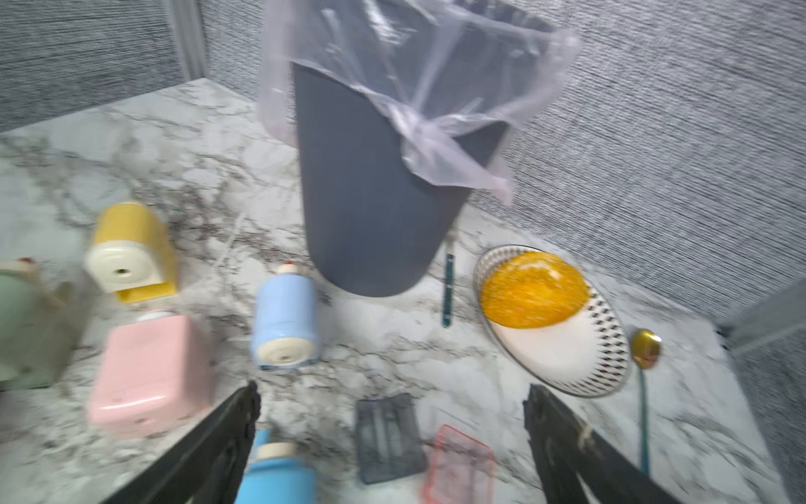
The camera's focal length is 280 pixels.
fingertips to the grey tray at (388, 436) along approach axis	105 mm.
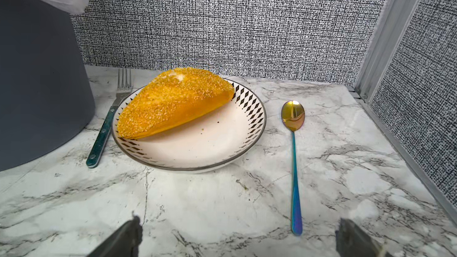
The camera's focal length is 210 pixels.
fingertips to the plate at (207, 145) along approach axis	177 mm.
